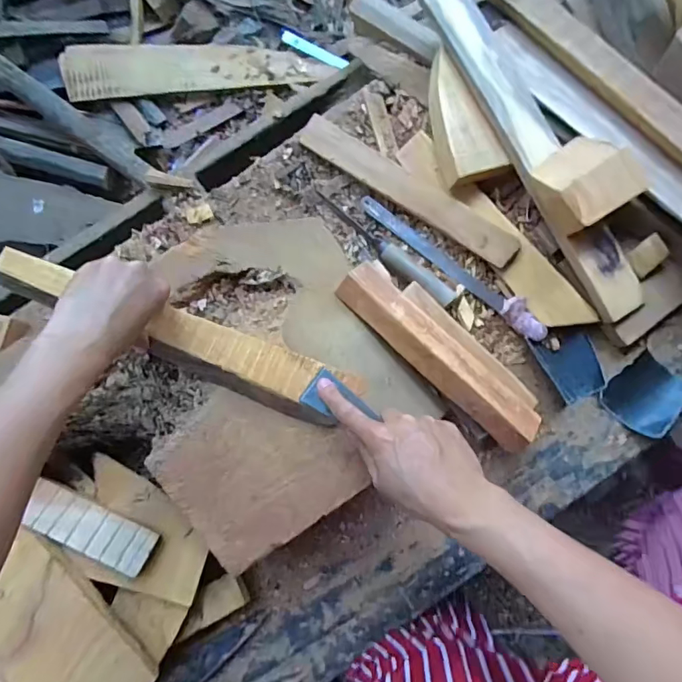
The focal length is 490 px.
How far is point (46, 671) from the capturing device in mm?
514

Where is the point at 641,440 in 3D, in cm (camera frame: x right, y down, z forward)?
(39.6, 13.1, 64.0)

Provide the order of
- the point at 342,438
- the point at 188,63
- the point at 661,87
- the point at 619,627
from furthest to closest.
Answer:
the point at 188,63, the point at 661,87, the point at 342,438, the point at 619,627

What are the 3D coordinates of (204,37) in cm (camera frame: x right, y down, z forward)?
(-37.2, -82.9, 132.8)

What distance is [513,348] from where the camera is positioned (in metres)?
0.664

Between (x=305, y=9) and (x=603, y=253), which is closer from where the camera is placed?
(x=603, y=253)

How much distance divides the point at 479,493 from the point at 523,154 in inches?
18.06

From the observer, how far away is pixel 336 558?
0.622 m

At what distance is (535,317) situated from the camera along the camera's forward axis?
2.139ft

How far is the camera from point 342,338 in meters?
0.575

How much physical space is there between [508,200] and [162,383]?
52.2cm

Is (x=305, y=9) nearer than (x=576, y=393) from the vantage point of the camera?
No

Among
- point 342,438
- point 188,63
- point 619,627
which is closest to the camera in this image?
point 619,627

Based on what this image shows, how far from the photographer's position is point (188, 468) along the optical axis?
484 millimetres

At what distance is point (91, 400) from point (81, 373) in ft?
0.598

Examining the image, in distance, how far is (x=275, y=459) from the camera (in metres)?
0.479

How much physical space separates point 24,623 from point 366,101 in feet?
2.541

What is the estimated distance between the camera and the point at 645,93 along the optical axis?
1.997 ft

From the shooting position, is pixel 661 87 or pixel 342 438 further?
pixel 661 87

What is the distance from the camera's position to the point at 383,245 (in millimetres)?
664

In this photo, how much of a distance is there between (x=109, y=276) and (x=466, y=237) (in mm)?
449

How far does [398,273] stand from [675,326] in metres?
0.389

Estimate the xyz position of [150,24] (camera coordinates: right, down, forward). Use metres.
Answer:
(-0.525, -0.874, 1.342)
